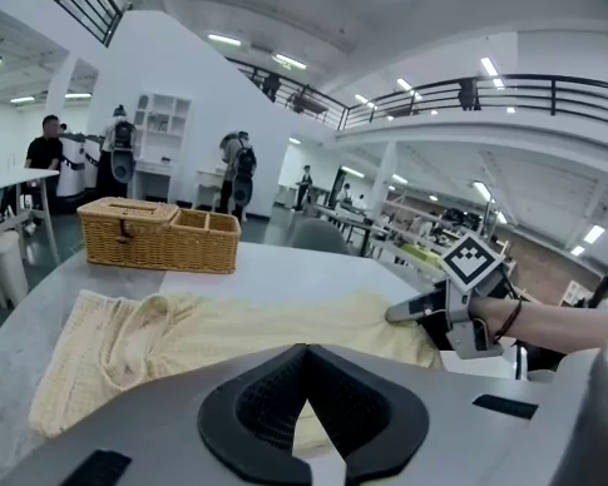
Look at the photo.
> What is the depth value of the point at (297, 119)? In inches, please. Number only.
195.2
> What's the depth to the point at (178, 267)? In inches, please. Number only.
12.6
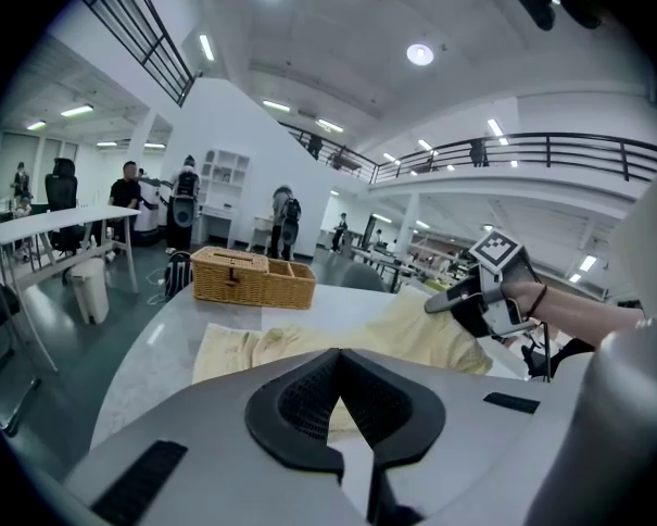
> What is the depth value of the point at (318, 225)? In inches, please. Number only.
158.6
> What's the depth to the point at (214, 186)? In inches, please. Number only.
113.8
